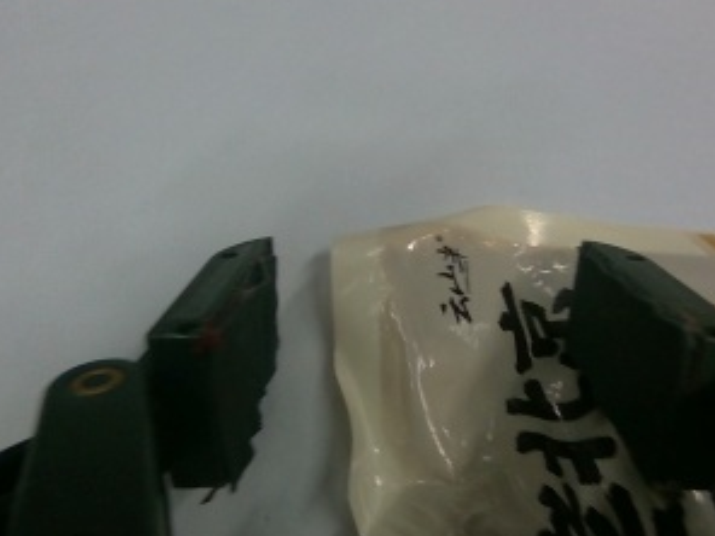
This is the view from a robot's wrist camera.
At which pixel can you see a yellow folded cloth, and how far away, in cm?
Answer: not found
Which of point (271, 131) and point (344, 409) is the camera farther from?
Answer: point (271, 131)
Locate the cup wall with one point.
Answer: not in this picture
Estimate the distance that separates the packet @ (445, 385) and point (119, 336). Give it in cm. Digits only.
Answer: 6.5
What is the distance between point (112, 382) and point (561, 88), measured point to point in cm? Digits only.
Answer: 12.8
